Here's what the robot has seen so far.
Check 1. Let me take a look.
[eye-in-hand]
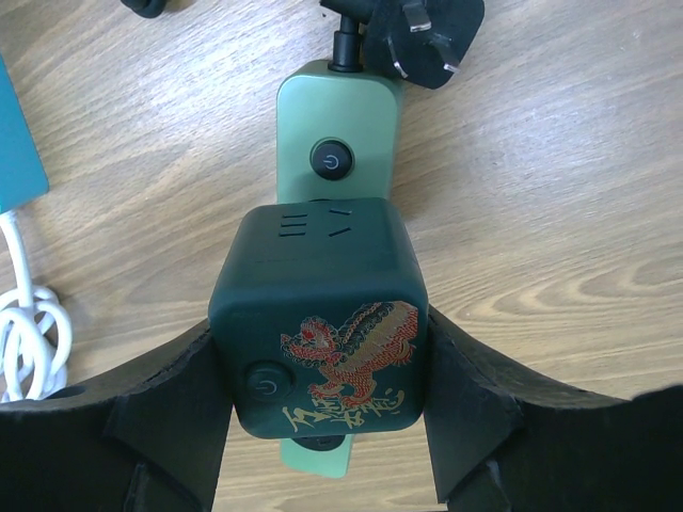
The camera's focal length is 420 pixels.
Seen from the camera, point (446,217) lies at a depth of 19.9 centimetres.
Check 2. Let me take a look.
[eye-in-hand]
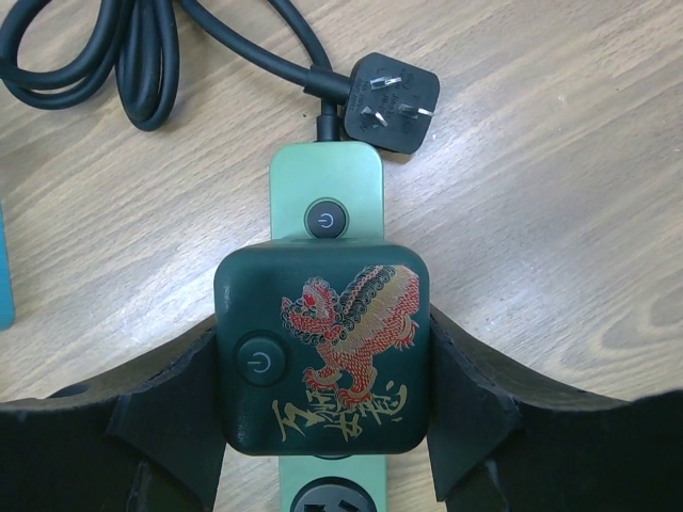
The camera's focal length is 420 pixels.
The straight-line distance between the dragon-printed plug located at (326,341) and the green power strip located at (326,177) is 7.7 centimetres.
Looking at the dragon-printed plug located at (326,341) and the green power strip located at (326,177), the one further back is the green power strip.
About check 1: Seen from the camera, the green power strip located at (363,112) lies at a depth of 15.3 centimetres.
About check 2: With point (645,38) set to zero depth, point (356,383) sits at -6.9 centimetres.
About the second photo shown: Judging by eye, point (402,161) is 19.0 centimetres from the camera.
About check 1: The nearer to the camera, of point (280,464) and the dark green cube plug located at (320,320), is the dark green cube plug located at (320,320).
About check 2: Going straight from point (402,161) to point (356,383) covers 11.3 centimetres.
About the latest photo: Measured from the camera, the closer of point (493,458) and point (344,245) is point (493,458).
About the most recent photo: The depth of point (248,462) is 20.8 centimetres.
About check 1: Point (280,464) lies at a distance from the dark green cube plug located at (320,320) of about 27.4 centimetres.
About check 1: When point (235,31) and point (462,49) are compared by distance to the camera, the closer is point (462,49).
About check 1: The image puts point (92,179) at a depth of 22.2 centimetres.
